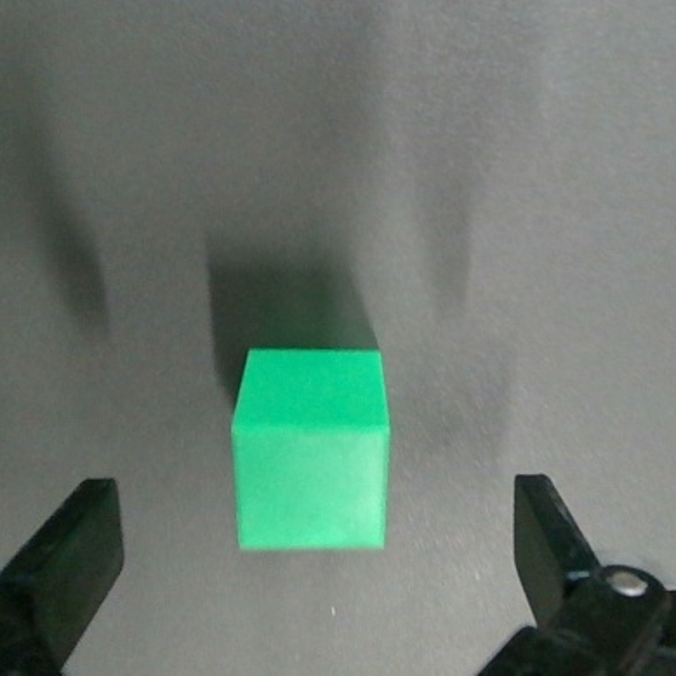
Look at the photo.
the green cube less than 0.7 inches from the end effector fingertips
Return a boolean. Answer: False
